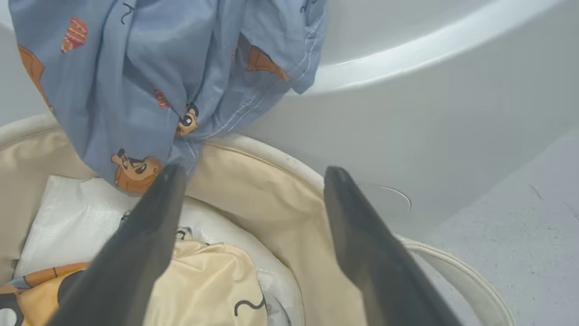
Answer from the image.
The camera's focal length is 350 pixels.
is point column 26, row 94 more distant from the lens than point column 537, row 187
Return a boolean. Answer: false
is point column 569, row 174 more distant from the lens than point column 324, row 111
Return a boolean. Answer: true
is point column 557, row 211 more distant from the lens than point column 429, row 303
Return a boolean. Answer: true
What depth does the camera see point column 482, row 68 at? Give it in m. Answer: 0.225 metres
